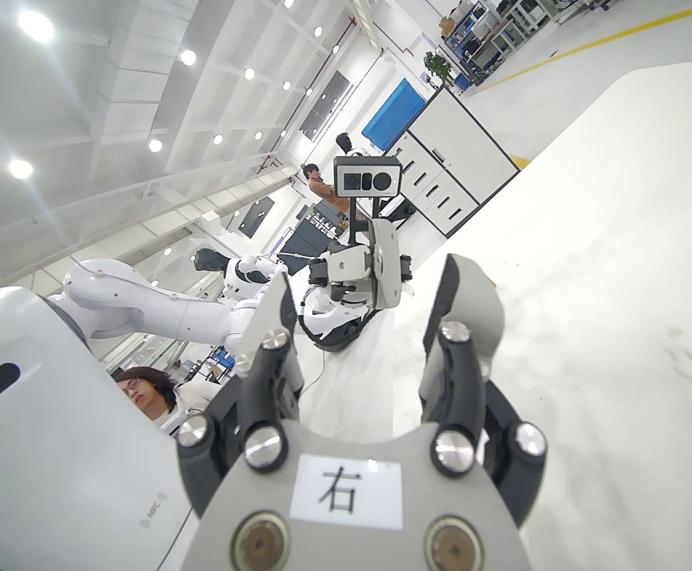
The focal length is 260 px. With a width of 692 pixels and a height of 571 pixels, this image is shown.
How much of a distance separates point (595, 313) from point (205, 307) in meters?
0.630

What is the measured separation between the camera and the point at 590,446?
18.0 centimetres

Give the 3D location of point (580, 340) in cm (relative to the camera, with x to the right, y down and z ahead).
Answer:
(21.6, 6.6, 23.3)

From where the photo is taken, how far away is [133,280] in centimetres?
48.6

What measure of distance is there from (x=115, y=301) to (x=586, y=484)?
0.672 m

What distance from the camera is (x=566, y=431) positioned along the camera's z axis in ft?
0.659

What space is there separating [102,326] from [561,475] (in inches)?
26.64

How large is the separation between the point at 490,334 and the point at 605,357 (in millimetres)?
207

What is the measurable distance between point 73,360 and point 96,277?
174 mm

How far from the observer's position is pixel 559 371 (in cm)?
23.4

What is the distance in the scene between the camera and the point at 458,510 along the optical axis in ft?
0.171

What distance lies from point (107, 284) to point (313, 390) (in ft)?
7.441

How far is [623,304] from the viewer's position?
217 millimetres

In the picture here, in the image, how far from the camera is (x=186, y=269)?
666.4 centimetres

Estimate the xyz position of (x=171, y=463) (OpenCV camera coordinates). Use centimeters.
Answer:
(-25.2, 27.3, 34.2)

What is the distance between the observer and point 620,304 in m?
0.218

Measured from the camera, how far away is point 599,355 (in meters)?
0.211

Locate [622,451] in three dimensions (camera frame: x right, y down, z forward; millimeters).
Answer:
(190, 126, 161)
